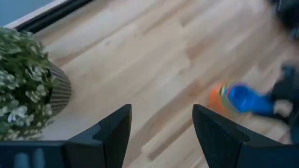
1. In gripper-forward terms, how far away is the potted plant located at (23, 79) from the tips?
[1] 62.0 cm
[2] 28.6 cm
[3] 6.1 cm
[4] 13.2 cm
3
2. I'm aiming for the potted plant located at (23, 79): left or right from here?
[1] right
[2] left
2
